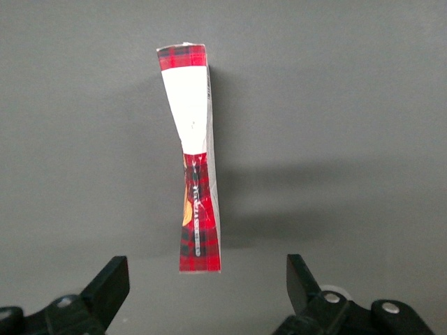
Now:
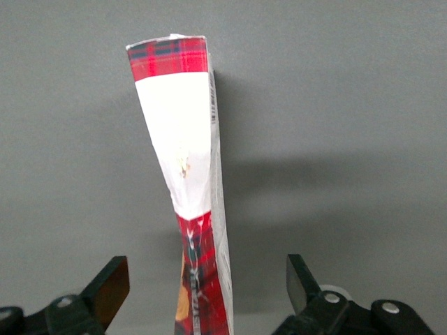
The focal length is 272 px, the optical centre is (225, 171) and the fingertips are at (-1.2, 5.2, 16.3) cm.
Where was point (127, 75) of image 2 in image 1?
[145, 66]
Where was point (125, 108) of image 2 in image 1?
[144, 92]
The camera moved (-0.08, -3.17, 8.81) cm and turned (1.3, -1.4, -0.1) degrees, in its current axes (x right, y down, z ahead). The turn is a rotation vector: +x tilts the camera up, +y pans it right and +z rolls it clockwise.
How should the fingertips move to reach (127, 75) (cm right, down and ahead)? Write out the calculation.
Same point in image 1: (145, 66)
Lens distortion: small
Corrected for the turn = (145, 66) rotated by (-1.3, 1.4, 0.1) degrees = (153, 74)
Parallax in x = 153 - 127 = 26 px
Pixels from centre = 153 - 225 = -72 px
Depth = (focal length * move right - pixels from centre * move ahead) / parallax = (272 * (-0.08) - (-72) * 8.81) / 26 = (-21.76 - (-634.32)) / 26 = 612.56 / 26 = 23.6 cm
Right of the camera = (x - centre x) * depth / focal length = (127 - 225) * 23.6 / 272 = -8.5 cm
Down from the camera = (y - centre y) * depth / focal length = (75 - 171) * 23.6 / 272 = -8.3 cm
From the fingertips = (right, down, depth) - fingertips = (-8.5, -8.3, 23.6) - (-1.2, 5.2, 16.3) = (-7.3, -13.5, 7.3) cm
Between the fingers? no
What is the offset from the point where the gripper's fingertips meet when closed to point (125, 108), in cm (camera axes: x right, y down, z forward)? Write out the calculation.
Same point in image 1: (144, 92)
Lens distortion: small
Corrected for the turn = (144, 92) rotated by (-1.3, 1.4, 0.1) degrees = (152, 99)
Parallax in x = 152 - 125 = 27 px
Pixels from centre = 152 - 225 = -73 px
Depth = (focal length * move right - pixels from centre * move ahead) / parallax = (272 * (-0.08) - (-73) * 8.81) / 27 = (-21.76 - (-643.13)) / 27 = 621.37 / 27 = 23.0 cm
Right of the camera = (x - centre x) * depth / focal length = (125 - 225) * 23.0 / 272 = -8.5 cm
Down from the camera = (y - centre y) * depth / focal length = (108 - 171) * 23.0 / 272 = -5.3 cm
From the fingertips = (right, down, depth) - fingertips = (-8.5, -5.3, 23.0) - (-1.2, 5.2, 16.3) = (-7.3, -10.5, 6.7) cm
Between the fingers? no
